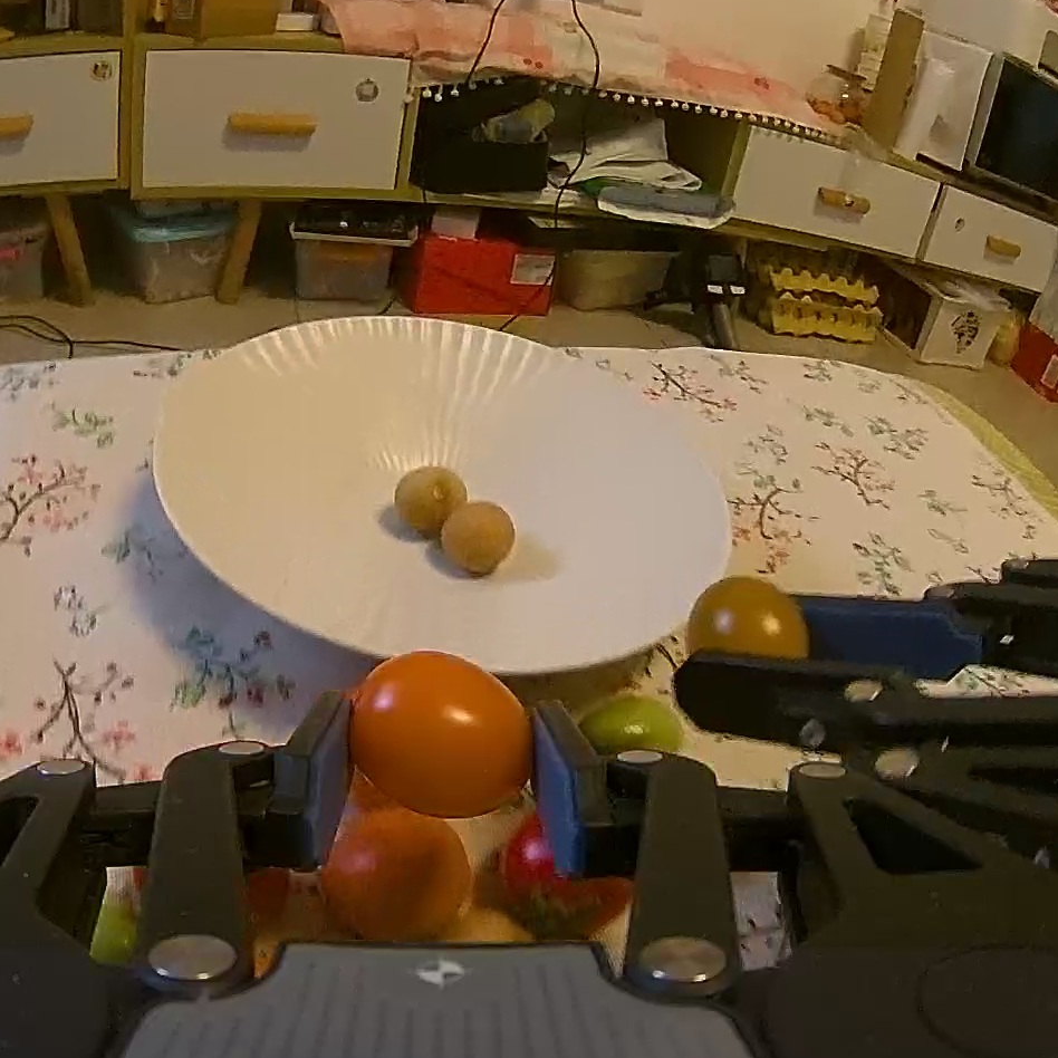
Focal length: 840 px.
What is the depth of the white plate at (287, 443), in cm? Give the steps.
Physical span ~ 20.6 cm
Edge pixels: (155, 454), (729, 532)
Span in pixels = sqrt((729 - 155)**2 + (532 - 454)**2) = 579 px
Depth = focal length * physical span / span in pixels = 840 * 20.6 / 579 = 29.9 cm
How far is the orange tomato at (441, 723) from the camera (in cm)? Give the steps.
Physical span ~ 2.9 cm
Edge pixels: (441, 653), (441, 817)
Span in pixels = 817 - 653 = 164 px
Depth = focal length * physical span / span in pixels = 840 * 2.9 / 164 = 14.9 cm
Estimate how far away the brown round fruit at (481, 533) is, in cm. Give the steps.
Physical span ~ 2.6 cm
Edge pixels: (453, 562), (505, 510)
Span in pixels = sqrt((505 - 453)**2 + (562 - 510)**2) = 74 px
Depth = focal length * physical span / span in pixels = 840 * 2.6 / 74 = 29.5 cm
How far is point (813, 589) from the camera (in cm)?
32.9
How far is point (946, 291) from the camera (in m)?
1.427
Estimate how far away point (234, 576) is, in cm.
23.7
